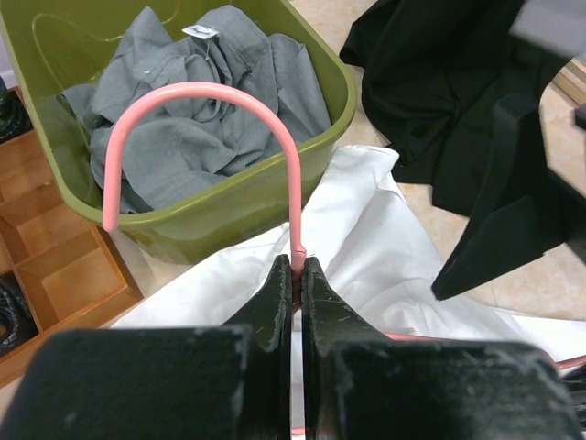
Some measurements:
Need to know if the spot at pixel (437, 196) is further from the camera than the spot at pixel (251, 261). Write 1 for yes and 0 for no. 1
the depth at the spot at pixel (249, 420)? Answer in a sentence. The spot at pixel (249, 420) appears at a camera distance of 40 mm.
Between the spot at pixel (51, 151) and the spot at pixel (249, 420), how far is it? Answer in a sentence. The spot at pixel (249, 420) and the spot at pixel (51, 151) sit about 329 mm from each other.
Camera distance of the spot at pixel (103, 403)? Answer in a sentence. Relative to the camera, the spot at pixel (103, 403) sits at a depth of 30 mm.
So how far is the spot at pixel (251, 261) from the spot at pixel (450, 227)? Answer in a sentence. As the crow flies, the spot at pixel (251, 261) to the spot at pixel (450, 227) is 262 mm.
